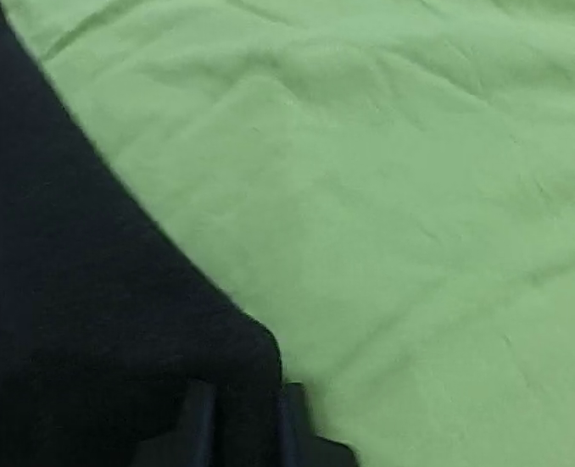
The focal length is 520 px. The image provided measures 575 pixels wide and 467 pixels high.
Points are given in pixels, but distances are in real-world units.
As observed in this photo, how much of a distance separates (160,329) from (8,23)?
16.7 centimetres

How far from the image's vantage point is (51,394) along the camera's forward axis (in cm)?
12.2

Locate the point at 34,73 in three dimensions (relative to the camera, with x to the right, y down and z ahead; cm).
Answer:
(-9.5, -6.3, 17.8)

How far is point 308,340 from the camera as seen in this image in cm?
12.9

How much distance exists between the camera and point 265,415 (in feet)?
0.37

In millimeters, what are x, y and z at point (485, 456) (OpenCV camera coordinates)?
(48, 52, 110)

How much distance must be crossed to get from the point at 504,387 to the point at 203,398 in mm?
72

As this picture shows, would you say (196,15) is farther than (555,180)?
Yes

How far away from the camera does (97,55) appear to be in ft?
0.64

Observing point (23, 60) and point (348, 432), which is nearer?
point (348, 432)

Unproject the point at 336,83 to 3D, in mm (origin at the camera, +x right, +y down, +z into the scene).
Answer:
(16, -48, 164)

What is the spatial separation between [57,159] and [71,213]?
2.3 centimetres

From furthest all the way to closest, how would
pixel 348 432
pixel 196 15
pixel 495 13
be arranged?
pixel 196 15
pixel 495 13
pixel 348 432

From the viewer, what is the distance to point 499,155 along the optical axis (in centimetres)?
14.3

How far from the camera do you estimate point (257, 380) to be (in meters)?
0.12

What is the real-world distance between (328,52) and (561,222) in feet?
0.30

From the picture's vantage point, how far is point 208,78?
0.576 feet

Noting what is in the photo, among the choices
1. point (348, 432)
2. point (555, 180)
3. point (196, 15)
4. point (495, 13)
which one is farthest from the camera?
point (196, 15)

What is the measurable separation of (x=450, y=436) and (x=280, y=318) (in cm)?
5.2

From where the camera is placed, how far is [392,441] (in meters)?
0.12

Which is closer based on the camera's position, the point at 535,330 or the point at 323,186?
the point at 535,330

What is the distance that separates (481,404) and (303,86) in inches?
4.31

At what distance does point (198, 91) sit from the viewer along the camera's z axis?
173mm
